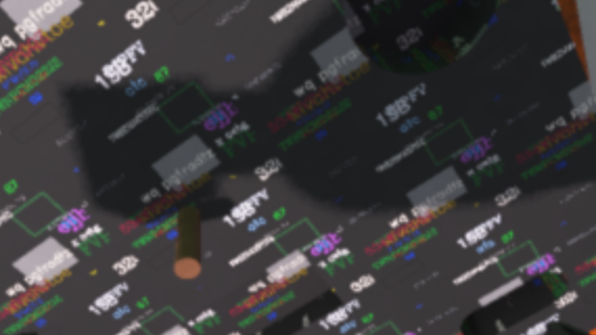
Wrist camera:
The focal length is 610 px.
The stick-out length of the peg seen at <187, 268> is 1.0 inches.
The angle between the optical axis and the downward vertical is 28 deg.
